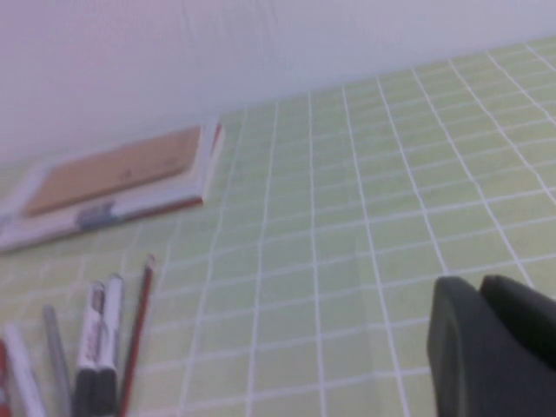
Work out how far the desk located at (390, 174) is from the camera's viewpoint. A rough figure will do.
The camera is 51 cm from the desk located at (390, 174).
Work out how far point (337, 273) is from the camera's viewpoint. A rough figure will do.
The camera is 41 cm from point (337, 273).
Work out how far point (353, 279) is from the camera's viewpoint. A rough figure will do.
The camera is 40 cm from point (353, 279).
